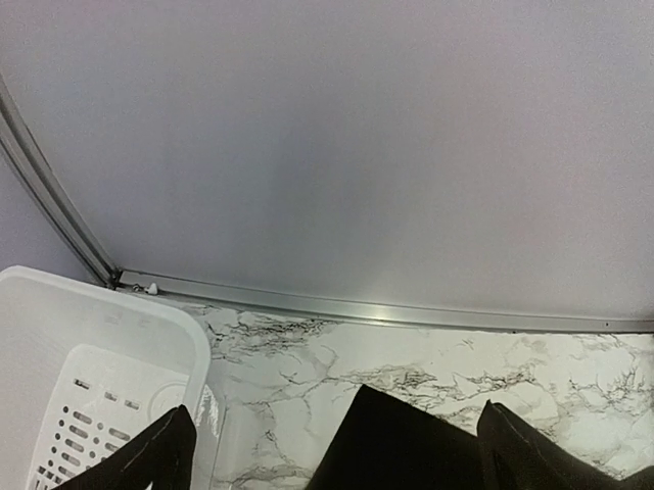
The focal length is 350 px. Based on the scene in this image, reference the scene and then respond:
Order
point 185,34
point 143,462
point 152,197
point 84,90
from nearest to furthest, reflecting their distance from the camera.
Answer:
1. point 143,462
2. point 185,34
3. point 84,90
4. point 152,197

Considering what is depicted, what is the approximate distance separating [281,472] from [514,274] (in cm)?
33.9

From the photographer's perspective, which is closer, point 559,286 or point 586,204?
point 586,204

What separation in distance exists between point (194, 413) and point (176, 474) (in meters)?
0.136

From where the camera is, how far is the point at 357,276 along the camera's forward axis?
15.57 inches

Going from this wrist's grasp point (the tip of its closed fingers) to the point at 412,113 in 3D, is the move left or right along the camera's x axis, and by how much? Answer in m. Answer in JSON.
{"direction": "right", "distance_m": 0.054}

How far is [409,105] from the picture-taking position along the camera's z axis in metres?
0.220

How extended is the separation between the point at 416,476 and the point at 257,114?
38.2 cm

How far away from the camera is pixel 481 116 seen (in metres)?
0.216

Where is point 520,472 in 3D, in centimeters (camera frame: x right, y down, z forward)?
(4.7, 5.6, 6.6)

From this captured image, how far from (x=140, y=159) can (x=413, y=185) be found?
25.1 centimetres

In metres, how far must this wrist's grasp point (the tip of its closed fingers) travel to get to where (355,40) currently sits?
0.207

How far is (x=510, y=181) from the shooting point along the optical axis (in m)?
0.257

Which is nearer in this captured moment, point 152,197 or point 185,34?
point 185,34

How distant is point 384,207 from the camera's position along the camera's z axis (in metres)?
0.303

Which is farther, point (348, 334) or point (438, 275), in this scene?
point (348, 334)

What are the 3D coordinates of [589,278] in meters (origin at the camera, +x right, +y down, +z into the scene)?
(0.320, 0.033, 0.349)

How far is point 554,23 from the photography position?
5.89 inches

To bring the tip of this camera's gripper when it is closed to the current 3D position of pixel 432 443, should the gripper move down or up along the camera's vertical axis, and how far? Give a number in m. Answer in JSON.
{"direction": "down", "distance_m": 0.160}

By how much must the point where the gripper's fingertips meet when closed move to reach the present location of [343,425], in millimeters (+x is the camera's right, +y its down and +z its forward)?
(10, 137, 253)

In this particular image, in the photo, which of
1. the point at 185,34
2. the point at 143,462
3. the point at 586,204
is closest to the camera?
the point at 143,462

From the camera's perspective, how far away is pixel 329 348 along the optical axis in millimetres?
402

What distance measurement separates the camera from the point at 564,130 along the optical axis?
0.682ft

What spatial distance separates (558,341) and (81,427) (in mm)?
635

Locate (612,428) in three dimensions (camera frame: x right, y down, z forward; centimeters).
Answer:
(39.0, 24.6, 32.8)

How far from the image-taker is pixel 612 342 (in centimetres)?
40.5

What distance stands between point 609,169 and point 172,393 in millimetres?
487
